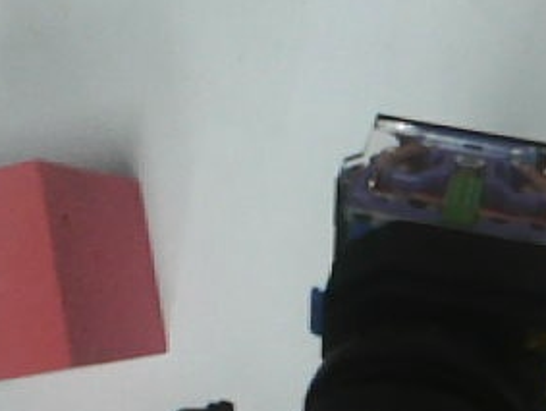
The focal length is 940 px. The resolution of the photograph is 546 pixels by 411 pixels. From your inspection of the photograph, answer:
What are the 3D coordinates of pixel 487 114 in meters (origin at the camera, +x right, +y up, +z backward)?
(0.067, 0.028, -0.292)

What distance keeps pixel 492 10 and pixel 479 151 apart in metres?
0.17

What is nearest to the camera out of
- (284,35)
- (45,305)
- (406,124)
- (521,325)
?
(521,325)

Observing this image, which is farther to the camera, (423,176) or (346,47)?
(346,47)

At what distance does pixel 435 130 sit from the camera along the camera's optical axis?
134mm

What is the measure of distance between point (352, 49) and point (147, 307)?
0.11 meters

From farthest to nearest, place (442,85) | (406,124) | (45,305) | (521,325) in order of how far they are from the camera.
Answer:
(442,85)
(45,305)
(406,124)
(521,325)

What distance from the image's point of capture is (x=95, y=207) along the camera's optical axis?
0.30m

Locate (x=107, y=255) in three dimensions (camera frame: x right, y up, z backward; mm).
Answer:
(-50, -16, -298)

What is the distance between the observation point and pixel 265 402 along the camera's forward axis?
0.31 metres

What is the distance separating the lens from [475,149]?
132 mm

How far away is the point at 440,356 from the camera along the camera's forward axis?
108 millimetres

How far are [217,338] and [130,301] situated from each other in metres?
0.03

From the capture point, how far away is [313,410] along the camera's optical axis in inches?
4.31

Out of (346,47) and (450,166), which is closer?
(450,166)

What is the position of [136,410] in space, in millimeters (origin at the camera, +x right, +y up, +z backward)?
(-46, -69, -324)

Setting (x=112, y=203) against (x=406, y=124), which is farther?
(x=112, y=203)

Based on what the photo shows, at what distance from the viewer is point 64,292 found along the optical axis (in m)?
0.27

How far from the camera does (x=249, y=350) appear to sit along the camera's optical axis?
31.2 centimetres

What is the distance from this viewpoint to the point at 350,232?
12.6 cm

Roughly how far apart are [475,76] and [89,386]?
0.17 meters

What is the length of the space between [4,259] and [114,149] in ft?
0.24

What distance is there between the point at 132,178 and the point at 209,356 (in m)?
0.07
